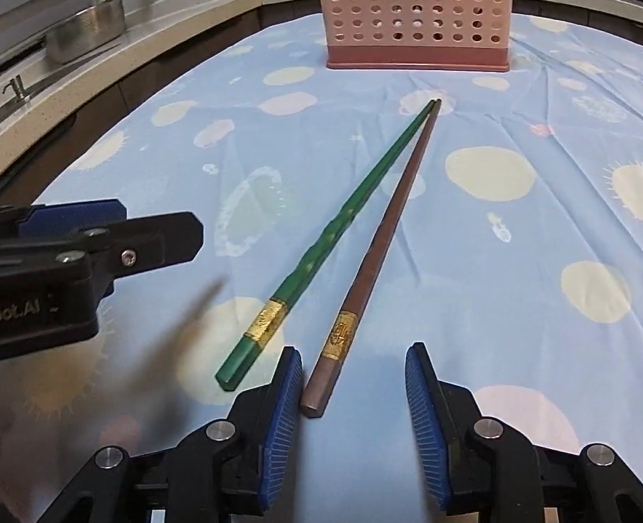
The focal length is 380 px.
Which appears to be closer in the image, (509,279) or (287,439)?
(287,439)

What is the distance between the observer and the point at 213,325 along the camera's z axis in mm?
149

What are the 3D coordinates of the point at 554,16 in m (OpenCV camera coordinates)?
(0.506, -0.556, 0.605)

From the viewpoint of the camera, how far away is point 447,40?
11.72 inches

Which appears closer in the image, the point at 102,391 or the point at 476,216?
the point at 102,391

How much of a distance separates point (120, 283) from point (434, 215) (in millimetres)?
159

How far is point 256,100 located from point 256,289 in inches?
8.50

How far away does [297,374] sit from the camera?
115mm

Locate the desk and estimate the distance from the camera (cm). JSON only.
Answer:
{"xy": [568, 220], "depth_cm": 15.6}

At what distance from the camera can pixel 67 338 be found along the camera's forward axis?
7.3 centimetres

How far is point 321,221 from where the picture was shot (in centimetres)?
18.2

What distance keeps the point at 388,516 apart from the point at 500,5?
14.92 inches

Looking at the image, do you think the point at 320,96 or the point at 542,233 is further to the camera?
the point at 320,96

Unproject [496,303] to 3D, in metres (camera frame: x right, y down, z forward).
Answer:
(0.066, 0.016, 0.133)

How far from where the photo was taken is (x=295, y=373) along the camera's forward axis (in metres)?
0.110

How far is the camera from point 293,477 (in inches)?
4.04

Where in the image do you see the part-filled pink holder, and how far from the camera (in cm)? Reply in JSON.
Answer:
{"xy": [415, 2], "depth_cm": 27.7}

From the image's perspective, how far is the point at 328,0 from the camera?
0.981 feet

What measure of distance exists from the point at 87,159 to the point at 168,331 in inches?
10.21
